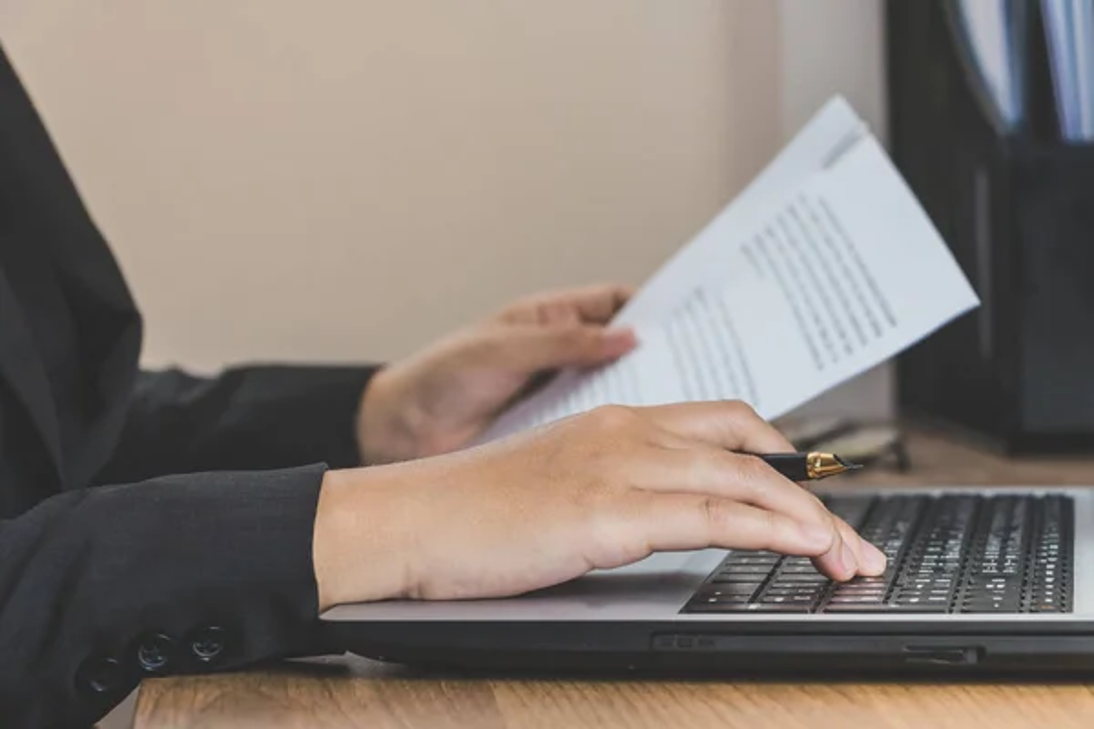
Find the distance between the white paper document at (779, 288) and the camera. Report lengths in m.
It's 1.22 m away.
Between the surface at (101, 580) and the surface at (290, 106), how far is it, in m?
0.67 m
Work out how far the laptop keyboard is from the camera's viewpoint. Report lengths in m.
The laptop keyboard sits about 1.02 m away.
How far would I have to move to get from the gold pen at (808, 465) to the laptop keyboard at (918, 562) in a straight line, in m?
Straight line: 0.05 m.
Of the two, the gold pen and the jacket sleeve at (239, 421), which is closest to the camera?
The gold pen is nearer.
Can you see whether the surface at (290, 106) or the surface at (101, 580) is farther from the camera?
The surface at (290, 106) is further.
